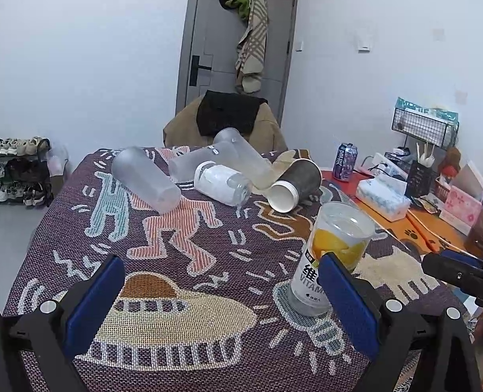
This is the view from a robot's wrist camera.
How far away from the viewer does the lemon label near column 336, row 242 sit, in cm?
21.5cm
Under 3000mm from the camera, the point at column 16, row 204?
yep
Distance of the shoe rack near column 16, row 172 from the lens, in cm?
129.0cm
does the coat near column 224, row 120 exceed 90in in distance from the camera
nope
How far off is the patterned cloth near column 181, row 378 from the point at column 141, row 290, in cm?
12.3cm
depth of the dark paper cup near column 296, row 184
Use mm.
482mm
